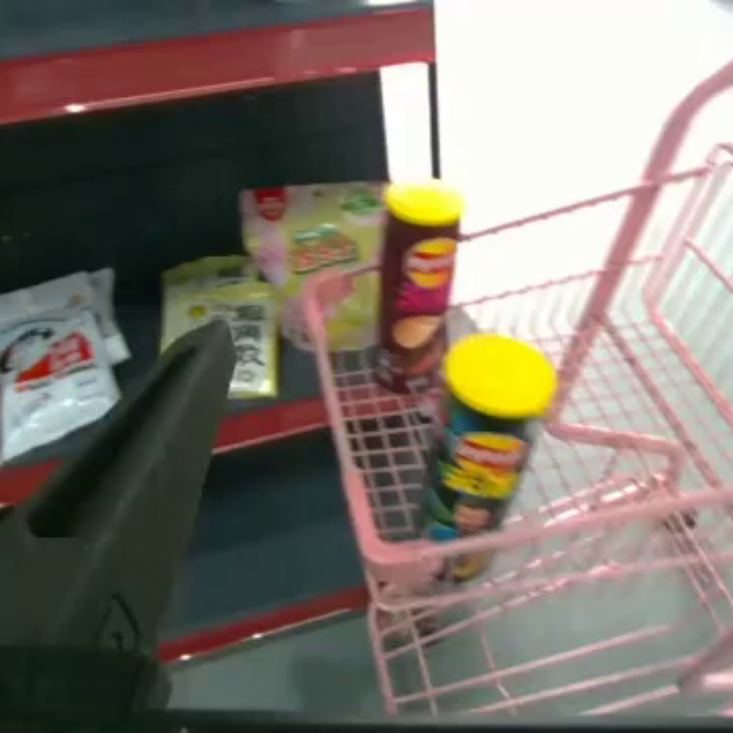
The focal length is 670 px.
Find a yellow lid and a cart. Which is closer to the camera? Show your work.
Yellow lid: pixel (499, 369), depth ≈ 39.2 cm
Cart: pixel (615, 632), depth ≈ 106.1 cm
Depths: 39.2 < 106.1
Answer: yellow lid
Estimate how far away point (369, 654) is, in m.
1.02
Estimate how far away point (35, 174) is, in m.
0.78
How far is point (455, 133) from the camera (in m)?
2.28
